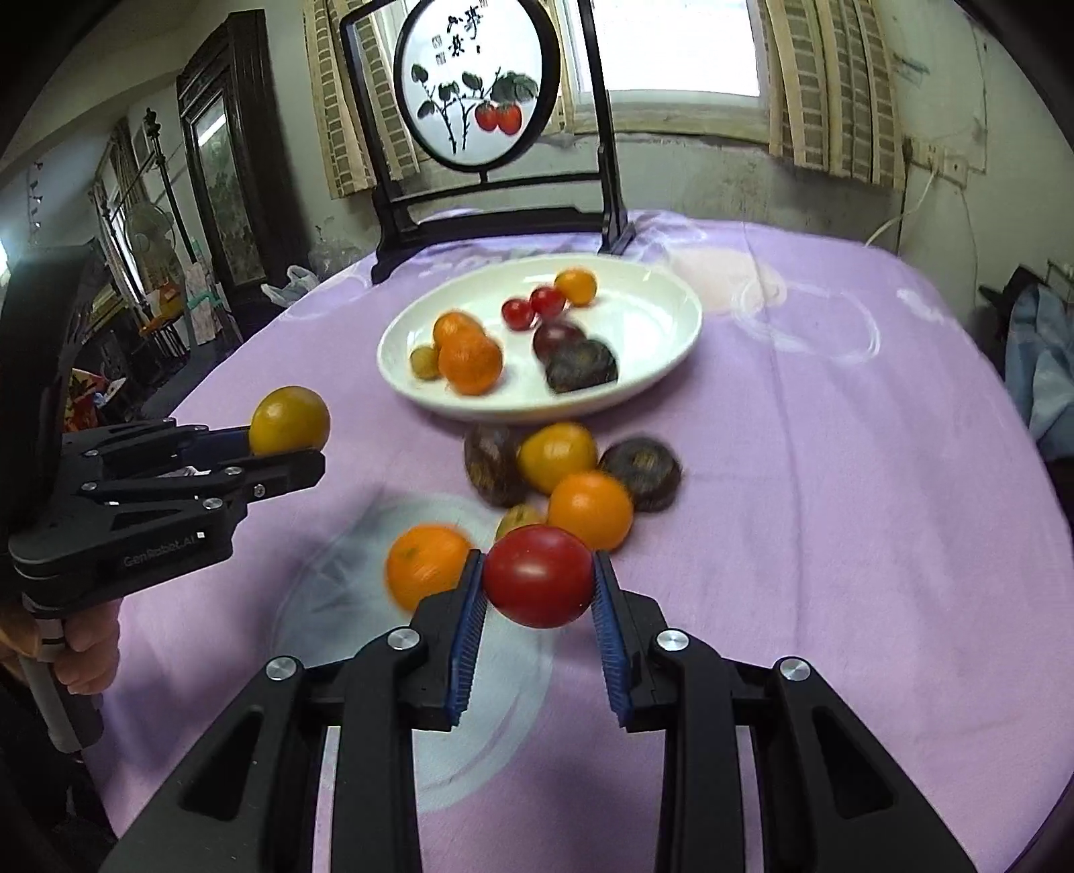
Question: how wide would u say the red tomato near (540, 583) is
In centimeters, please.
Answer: 2.9 cm

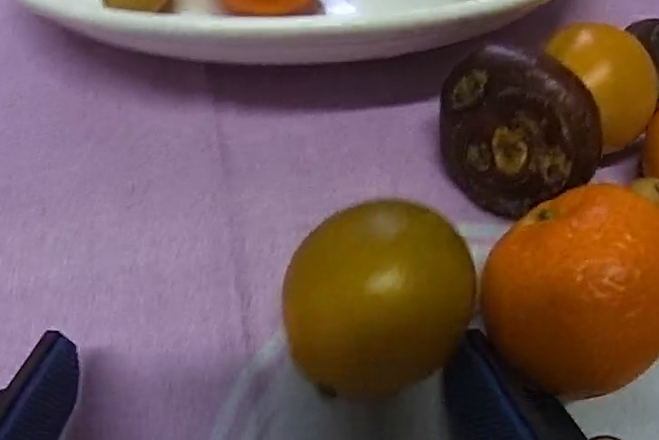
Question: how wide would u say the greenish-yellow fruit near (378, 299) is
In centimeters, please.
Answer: 3.7 cm

